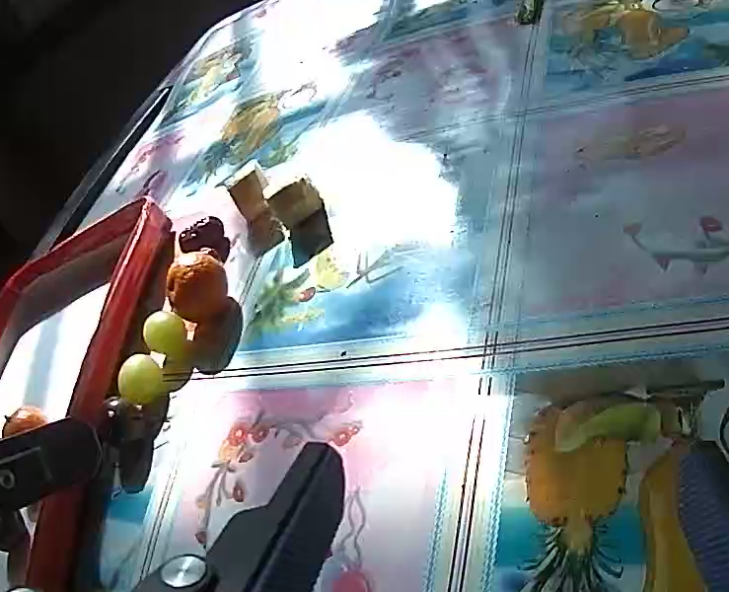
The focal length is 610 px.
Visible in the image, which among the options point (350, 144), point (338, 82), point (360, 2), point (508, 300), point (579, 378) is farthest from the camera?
point (360, 2)

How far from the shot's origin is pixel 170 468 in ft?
0.887

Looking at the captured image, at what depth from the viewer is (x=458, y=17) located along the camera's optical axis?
44.3cm

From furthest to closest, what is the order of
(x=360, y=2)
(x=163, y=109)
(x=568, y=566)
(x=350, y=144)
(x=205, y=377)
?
(x=163, y=109), (x=360, y=2), (x=350, y=144), (x=205, y=377), (x=568, y=566)

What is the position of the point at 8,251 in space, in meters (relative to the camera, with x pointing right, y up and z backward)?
(-1.208, 0.145, -1.776)

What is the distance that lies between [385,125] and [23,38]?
201.4 cm

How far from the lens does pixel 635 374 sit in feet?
0.607

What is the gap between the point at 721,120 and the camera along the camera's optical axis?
23.6 centimetres

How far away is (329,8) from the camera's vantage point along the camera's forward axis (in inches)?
22.91

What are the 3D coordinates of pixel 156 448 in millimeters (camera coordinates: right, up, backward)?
(-107, -74, -285)

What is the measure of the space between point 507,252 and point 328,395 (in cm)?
9.6

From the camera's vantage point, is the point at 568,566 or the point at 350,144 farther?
the point at 350,144

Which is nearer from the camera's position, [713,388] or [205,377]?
[713,388]

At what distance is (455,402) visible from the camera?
21.6 cm

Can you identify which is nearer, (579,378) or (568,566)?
(568,566)

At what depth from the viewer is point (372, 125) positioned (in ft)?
1.238

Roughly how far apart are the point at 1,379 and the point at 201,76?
0.397 m

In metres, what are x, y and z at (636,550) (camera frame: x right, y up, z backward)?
(0.074, -0.074, -0.149)

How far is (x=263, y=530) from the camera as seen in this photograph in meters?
0.091

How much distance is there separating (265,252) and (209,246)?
5.0cm

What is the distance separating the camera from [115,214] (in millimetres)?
429

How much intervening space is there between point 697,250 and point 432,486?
131 millimetres

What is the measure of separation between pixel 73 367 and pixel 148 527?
16.7 cm
